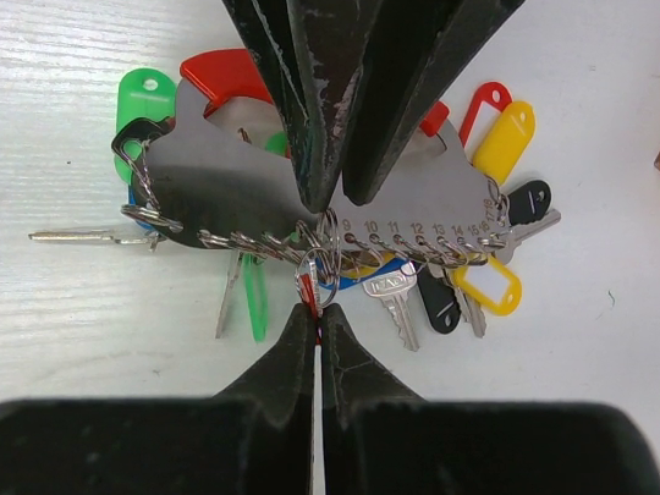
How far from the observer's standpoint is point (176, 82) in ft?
0.617

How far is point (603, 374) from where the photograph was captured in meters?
0.268

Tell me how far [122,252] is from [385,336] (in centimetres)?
12.2

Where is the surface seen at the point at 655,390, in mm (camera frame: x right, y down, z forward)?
(194, 85, 281)

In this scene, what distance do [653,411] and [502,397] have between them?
109 millimetres

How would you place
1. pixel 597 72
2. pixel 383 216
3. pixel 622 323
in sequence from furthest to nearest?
pixel 622 323, pixel 597 72, pixel 383 216

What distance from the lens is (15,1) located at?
0.558 feet

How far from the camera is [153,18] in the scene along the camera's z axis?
184 mm

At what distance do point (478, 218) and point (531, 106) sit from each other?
0.078 meters

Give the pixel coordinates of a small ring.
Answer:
(313, 265)

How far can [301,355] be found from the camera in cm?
10.0

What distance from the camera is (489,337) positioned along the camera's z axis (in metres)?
0.243

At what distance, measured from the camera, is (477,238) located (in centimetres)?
18.8

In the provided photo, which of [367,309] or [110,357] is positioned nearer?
[110,357]

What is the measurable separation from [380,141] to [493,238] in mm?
91

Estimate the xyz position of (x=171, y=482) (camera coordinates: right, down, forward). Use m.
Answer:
(-0.010, 0.015, 0.030)

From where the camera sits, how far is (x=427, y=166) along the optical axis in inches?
7.53

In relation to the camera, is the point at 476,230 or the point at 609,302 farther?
the point at 609,302
